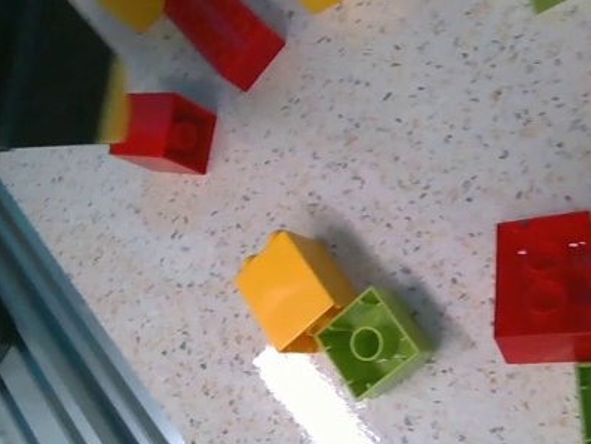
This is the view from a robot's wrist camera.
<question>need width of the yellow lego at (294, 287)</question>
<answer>4.0 cm</answer>
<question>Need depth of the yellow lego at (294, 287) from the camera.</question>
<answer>22.7 cm</answer>
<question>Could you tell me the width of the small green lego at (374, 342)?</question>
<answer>3.3 cm</answer>
